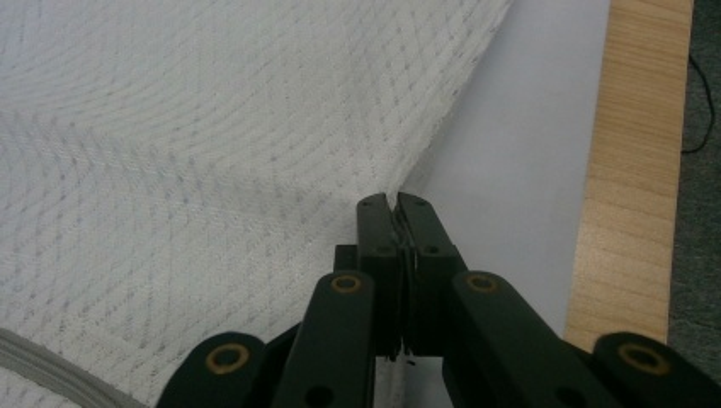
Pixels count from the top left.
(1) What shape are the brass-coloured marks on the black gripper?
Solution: They are round, like small rings.
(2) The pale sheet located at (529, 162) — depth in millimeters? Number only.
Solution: 140
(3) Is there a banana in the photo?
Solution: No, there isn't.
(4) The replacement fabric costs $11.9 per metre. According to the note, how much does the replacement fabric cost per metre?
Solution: The replacement fabric costs $11.9 per metre.
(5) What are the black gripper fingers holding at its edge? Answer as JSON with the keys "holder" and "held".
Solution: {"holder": "black gripper fingers", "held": "white textured fabric"}
